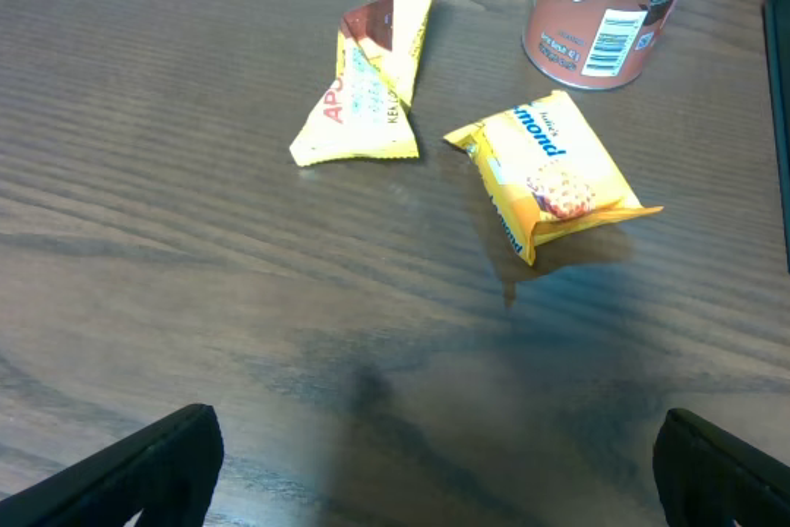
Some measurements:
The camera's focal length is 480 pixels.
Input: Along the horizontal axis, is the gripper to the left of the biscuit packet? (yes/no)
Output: Yes.
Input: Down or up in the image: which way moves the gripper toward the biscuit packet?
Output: Up.
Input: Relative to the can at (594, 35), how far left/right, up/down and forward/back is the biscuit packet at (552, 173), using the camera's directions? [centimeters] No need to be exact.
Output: 3 cm to the left, then 7 cm down, then 2 cm back.
